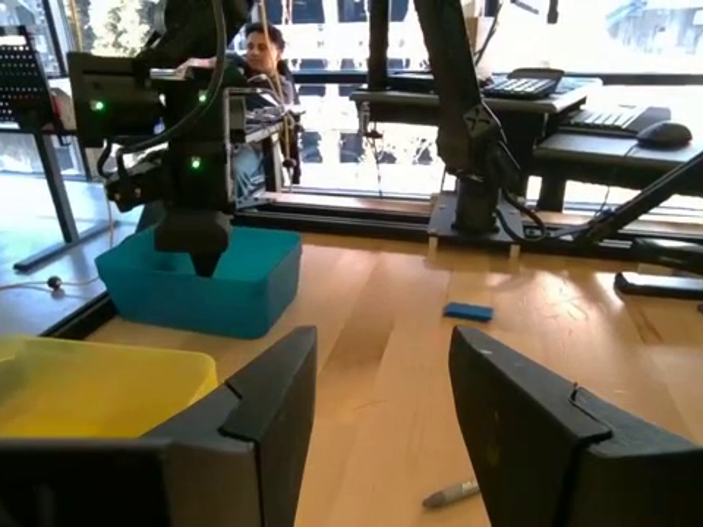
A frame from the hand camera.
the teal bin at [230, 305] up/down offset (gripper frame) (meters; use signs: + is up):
-0.13
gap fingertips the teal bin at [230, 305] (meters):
0.37
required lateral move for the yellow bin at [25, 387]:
left
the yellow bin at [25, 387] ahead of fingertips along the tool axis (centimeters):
21
